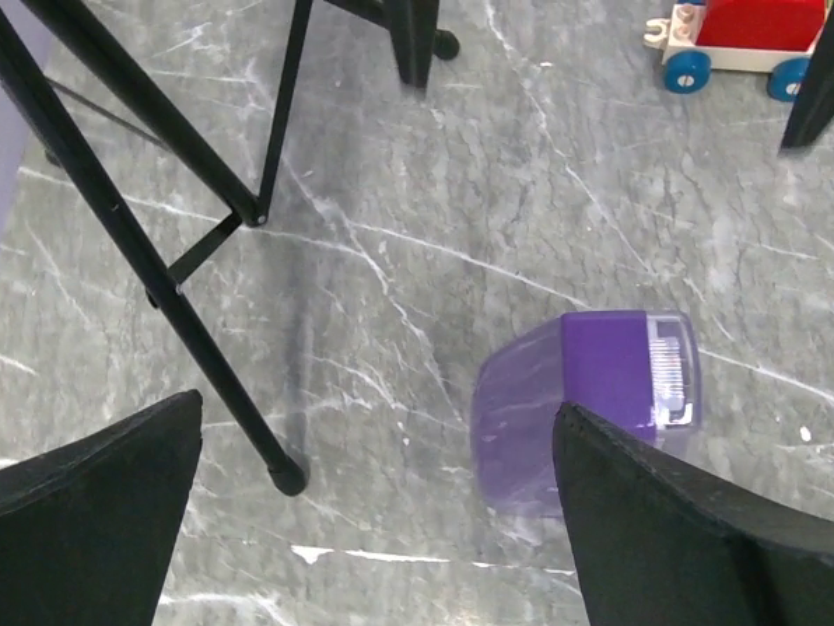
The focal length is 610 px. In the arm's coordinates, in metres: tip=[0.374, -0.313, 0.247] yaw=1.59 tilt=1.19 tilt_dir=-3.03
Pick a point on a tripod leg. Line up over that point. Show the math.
Tripod leg: at (143, 252)
Going straight down, the gripper lands at: (474, 476)
Offset right in the image ≈ -0.122 m
Offset up in the image ≈ 0.083 m
Image right, in the arm's axes = (cos(yaw), sin(yaw)) = (cos(1.59), sin(1.59)) = (-0.019, 1.000)
Image up, in the arm's axes = (-sin(yaw), cos(yaw)) = (-1.000, -0.019)
Move = offset right · image right + offset up · image up = -0.122 · (-0.019, 1.000) + 0.083 · (-1.000, -0.019) = (-0.081, -0.124) m
Goal = tip + move = (0.374, -0.313) + (-0.081, -0.124) = (0.293, -0.437) m
Distance to move = √((-0.081)² + (-0.124)²) = 0.148 m
Lined up already (within 0.02 m)? 0.148 ≥ 0.02, so no
